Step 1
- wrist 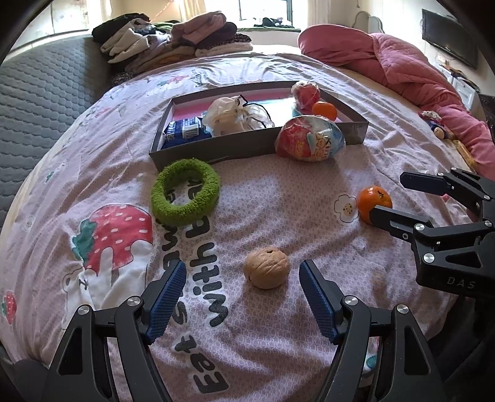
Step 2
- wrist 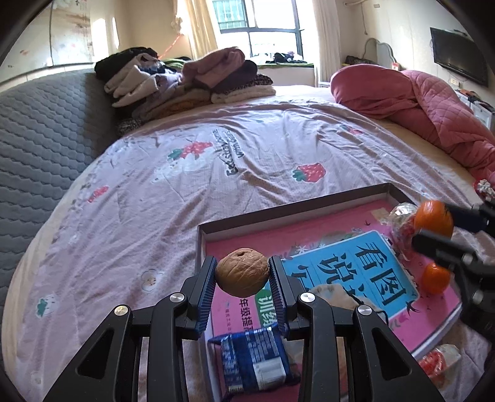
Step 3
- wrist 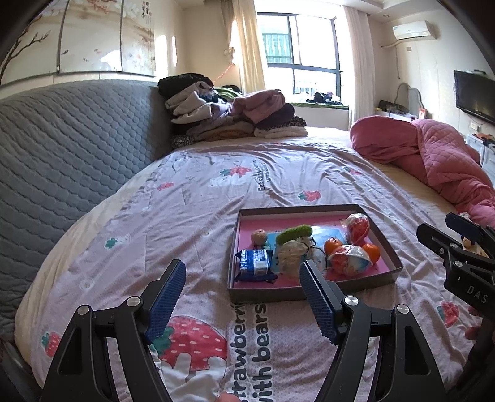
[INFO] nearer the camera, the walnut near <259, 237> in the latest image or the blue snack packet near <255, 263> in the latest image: the blue snack packet
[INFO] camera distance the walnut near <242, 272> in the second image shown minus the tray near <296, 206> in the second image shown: -14 centimetres
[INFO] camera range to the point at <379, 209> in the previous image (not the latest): 24 centimetres
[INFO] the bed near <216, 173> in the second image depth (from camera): 36 centimetres
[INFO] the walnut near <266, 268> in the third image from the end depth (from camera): 12 centimetres
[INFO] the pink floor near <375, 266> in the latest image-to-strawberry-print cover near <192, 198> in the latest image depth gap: 27 centimetres
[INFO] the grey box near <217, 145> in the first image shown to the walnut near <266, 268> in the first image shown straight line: 15 centimetres
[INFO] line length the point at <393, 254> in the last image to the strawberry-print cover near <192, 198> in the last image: 53 centimetres
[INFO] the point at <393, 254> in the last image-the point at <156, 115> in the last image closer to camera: the point at <393, 254> in the last image
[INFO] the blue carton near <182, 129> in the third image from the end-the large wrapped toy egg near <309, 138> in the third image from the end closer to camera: the large wrapped toy egg
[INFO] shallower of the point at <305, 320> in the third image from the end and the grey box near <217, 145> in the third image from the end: the point at <305, 320> in the third image from the end
